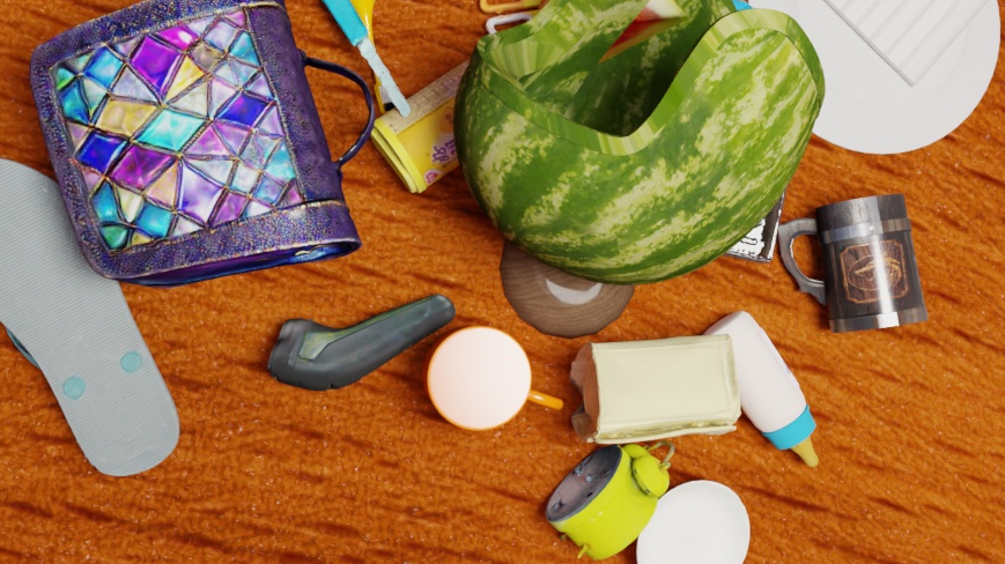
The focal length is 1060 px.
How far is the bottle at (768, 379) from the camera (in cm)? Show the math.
Edge pixels: (733, 312), (810, 466)
Physical size: about 14.5 cm
Apparent size = sqrt((810 - 733)^2 + (466 - 312)^2) = 172 px
Distance from the camera = focal length * physical size / apparent size = 1060 * 14.5 / 172 = 89.4 cm
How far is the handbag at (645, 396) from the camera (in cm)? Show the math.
Edge pixels: (572, 416), (740, 403)
Physical size: about 13.5 cm
Apparent size = sqrt((740 - 572)^2 + (416 - 403)^2) = 169 px
Distance from the camera = focal length * physical size / apparent size = 1060 * 13.5 / 169 = 84.7 cm
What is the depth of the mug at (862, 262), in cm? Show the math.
Edge pixels: (783, 265), (913, 241)
Physical size: about 11.2 cm
Apparent size = sqrt((913 - 783)^2 + (265 - 241)^2) = 132 px
Distance from the camera = focal length * physical size / apparent size = 1060 * 11.2 / 132 = 89.9 cm
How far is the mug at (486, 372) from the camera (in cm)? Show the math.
Edge pixels: (431, 402), (562, 402)
Physical size: about 10.3 cm
Apparent size = 562 - 431 = 131 px
Distance from the camera = focal length * physical size / apparent size = 1060 * 10.3 / 131 = 83.3 cm
